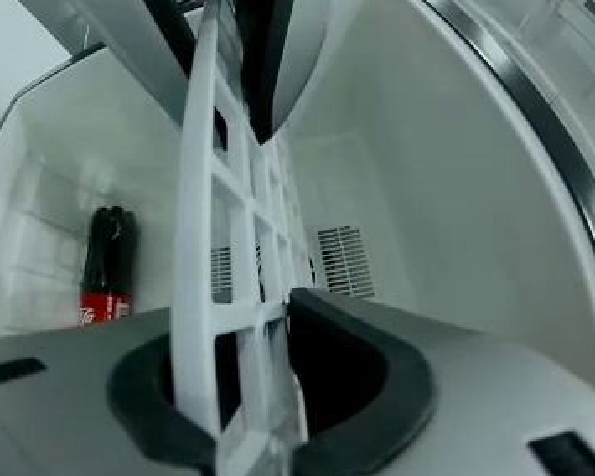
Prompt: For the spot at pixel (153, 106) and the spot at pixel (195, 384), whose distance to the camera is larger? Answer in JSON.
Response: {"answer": "spot at pixel (153, 106)"}

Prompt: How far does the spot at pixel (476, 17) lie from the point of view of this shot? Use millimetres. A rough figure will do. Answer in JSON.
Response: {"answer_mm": 2777}

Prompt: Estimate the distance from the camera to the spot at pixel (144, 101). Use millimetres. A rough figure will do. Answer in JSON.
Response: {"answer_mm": 212}

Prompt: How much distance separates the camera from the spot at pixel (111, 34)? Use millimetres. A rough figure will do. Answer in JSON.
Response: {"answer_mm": 50}

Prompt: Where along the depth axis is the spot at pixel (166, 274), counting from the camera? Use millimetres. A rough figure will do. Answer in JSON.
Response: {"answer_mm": 314}

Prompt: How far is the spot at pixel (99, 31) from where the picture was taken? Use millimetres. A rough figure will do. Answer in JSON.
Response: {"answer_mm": 47}

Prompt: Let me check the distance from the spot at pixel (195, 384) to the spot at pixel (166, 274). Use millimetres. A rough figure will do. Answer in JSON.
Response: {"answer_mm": 303}

